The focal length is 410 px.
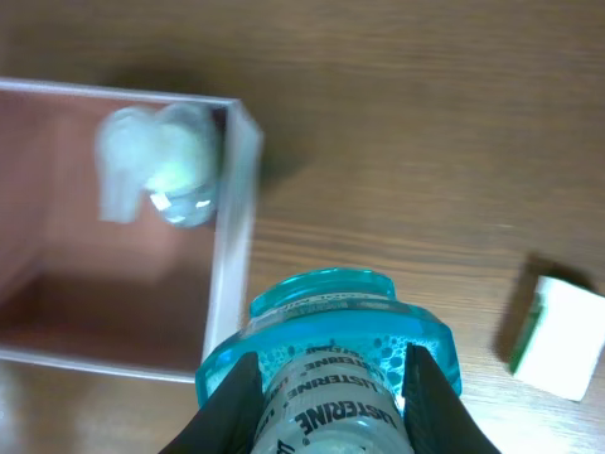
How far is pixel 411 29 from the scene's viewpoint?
1.162ft

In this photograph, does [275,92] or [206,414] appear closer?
[206,414]

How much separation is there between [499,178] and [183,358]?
304mm

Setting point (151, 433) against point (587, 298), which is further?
point (151, 433)

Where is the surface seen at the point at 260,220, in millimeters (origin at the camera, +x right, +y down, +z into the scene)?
(-37, -6, 365)

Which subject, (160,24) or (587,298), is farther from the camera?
(160,24)

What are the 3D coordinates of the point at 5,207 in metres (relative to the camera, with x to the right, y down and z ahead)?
(-0.241, -0.016, 0.336)

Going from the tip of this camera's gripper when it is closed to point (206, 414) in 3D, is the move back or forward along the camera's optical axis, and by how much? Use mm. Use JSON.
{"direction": "back", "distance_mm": 29}

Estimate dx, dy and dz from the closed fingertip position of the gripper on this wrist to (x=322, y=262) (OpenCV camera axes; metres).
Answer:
(0.015, -0.003, 0.264)

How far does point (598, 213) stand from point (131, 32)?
443mm

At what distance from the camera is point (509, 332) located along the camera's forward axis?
0.34 m

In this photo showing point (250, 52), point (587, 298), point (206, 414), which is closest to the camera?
point (206, 414)

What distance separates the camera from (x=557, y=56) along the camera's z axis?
1.124 ft

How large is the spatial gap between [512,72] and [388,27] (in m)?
0.11

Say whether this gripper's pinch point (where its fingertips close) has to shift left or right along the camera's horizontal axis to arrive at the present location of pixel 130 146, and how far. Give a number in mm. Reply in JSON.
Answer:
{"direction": "left", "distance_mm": 86}

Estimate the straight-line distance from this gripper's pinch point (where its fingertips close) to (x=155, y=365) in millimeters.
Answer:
241

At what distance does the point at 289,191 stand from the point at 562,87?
251 mm

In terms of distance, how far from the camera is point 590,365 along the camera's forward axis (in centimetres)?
31.6

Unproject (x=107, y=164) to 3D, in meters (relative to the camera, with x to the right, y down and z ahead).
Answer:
(-0.097, -0.031, 0.205)

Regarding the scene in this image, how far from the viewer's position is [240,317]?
0.37 m

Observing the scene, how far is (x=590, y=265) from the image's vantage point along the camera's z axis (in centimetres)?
33.7

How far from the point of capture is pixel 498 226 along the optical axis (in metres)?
0.34

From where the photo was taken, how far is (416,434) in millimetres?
71

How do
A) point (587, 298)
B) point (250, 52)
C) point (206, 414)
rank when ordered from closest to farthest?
point (206, 414), point (587, 298), point (250, 52)

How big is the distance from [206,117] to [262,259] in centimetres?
14.0

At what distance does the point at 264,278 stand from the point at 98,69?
0.25 metres

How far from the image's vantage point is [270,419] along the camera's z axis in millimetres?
75
